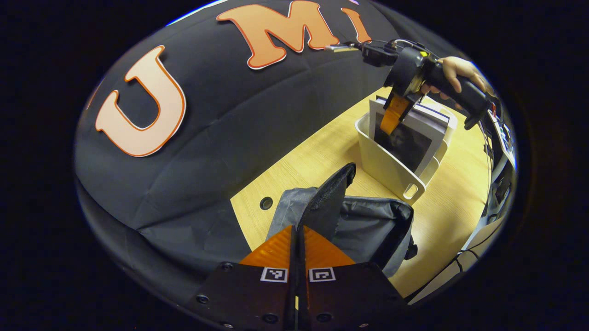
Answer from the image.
Judging by depth only, is point column 320, row 246 nearer to the viewer than point column 411, row 154? True or false?
True

Compare the depth of point column 332, row 254 and point column 307, row 230; which is closer to the camera? Answer in a sentence.
It's point column 332, row 254.

Where along the depth axis is point column 234, row 86, counting from the camera? I need it in inches. Answer in a sentence.
I'd estimate 11.8 in.

Distance from point column 246, row 122 to point column 307, row 230? I need it in inches. Tell me briefly.
Around 15.0 in.

what is distance between point column 320, row 246 and point column 332, row 254
I need it in inches. Tell me briefly.
approx 0.6 in

